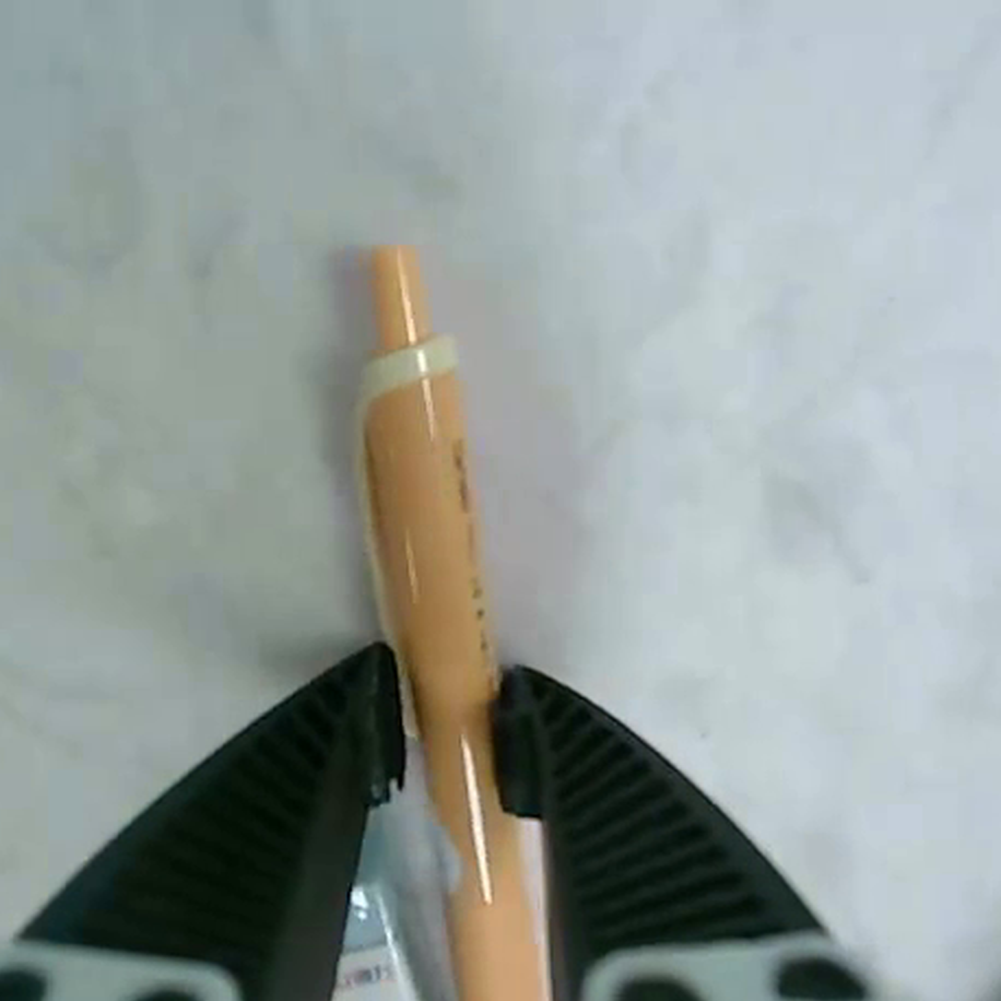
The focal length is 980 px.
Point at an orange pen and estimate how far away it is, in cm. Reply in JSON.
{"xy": [425, 503], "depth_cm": 11.1}
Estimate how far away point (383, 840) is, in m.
0.130
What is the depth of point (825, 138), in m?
0.103
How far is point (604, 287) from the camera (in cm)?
10.7
